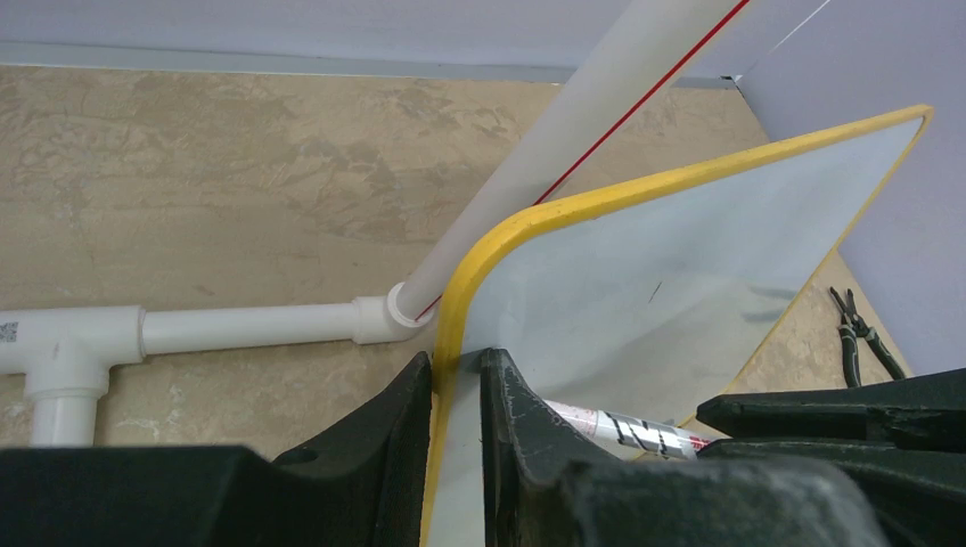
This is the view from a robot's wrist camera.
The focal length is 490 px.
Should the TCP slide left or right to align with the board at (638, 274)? right
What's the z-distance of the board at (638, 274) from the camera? 18.1 cm
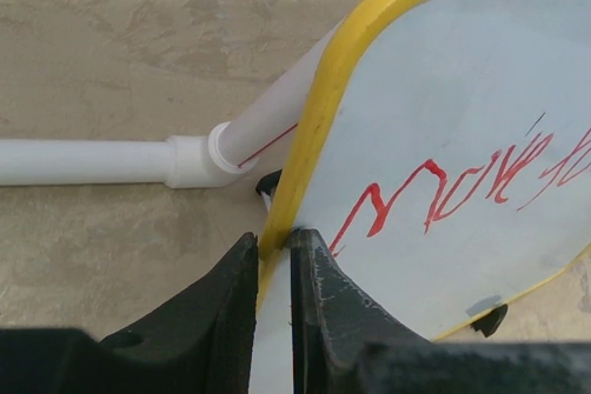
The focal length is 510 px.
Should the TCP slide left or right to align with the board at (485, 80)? right
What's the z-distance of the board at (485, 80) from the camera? 14.4 cm
